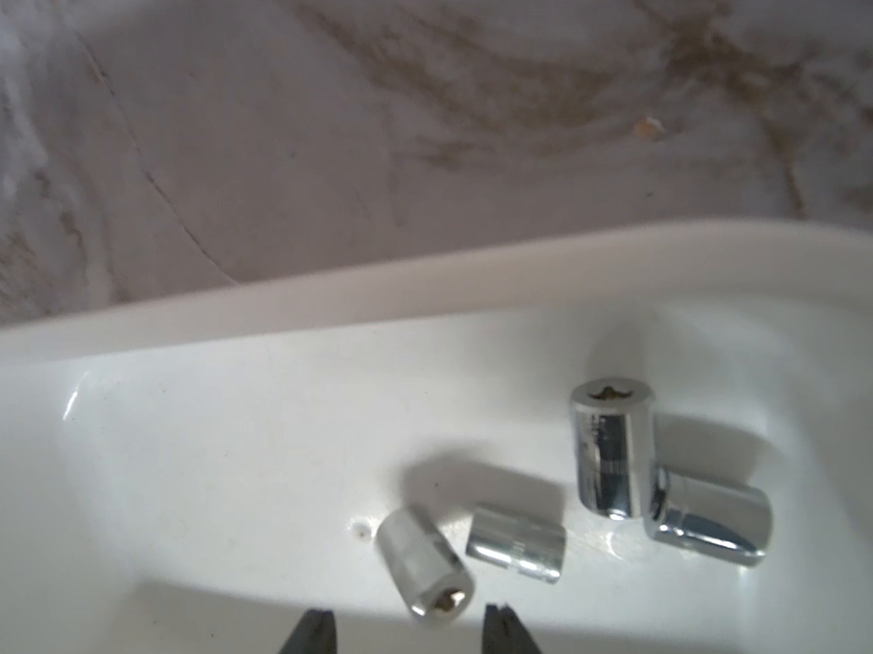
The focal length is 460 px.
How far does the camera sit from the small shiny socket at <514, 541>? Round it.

13cm

